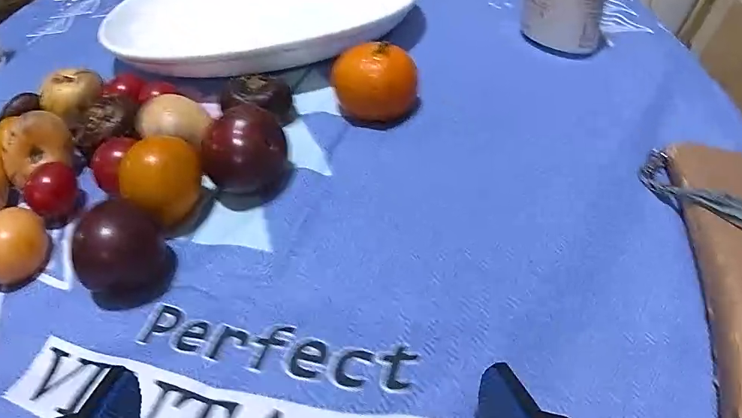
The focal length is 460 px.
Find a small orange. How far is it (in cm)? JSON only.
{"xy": [373, 78], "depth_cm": 21.9}
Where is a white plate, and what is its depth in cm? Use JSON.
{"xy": [269, 10], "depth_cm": 35.9}
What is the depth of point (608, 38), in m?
0.294
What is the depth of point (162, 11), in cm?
37.3
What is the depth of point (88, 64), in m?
0.352
